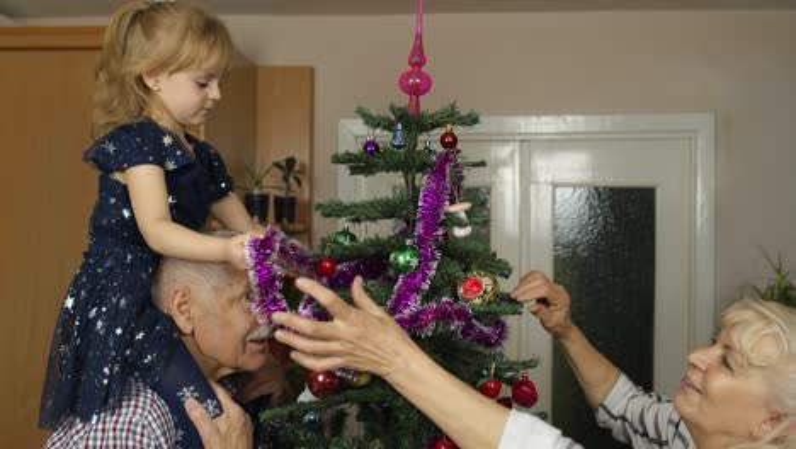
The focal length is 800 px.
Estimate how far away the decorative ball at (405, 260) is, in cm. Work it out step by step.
Opposite edges: (388, 259), (419, 259)
Real size ≈ 4.3 cm
Apparent size = 419 - 388 = 31 px
Distance = focal length × real size / apparent size = 800 × 4.3 / 31 = 111.0 cm
